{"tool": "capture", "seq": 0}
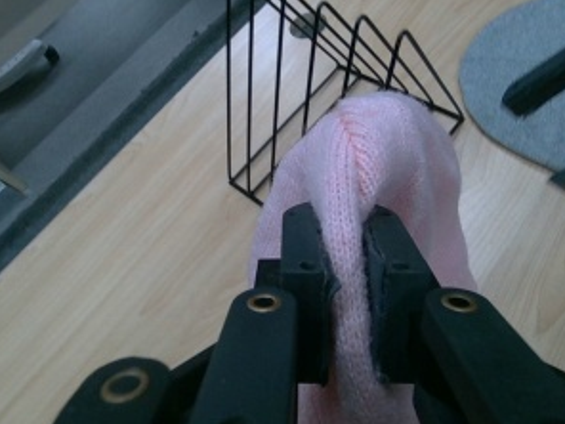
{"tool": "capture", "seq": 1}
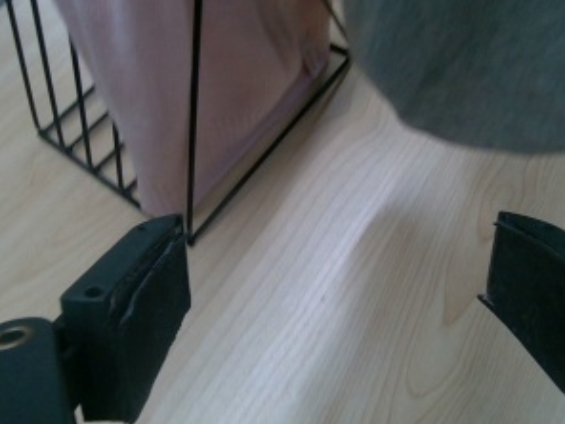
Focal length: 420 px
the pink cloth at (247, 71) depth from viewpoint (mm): 224
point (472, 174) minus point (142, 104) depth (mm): 81
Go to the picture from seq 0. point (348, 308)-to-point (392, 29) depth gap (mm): 401
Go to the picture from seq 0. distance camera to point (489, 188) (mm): 366
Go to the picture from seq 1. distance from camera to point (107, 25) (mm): 154
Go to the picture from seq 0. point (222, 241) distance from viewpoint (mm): 415
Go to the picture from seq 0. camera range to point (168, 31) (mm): 1599
